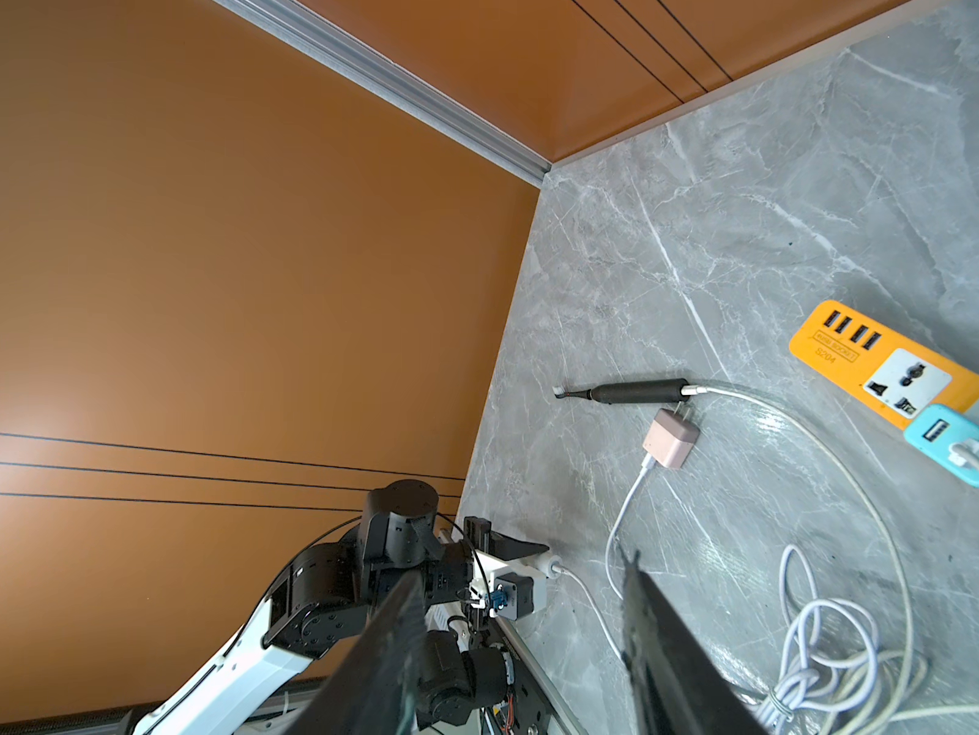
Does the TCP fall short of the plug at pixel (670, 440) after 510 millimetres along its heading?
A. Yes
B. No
B. No
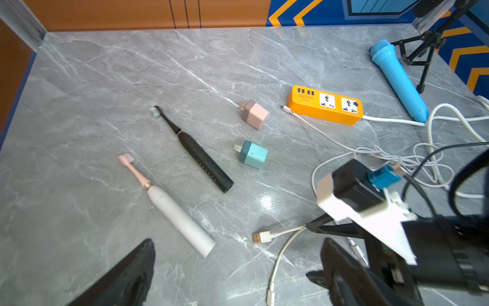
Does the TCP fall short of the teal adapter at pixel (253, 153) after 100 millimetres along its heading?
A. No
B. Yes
B. Yes
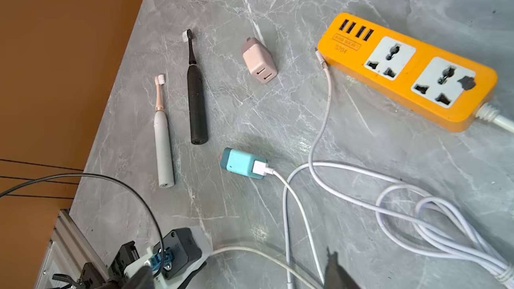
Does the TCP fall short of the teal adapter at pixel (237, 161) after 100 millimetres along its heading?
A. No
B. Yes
B. Yes
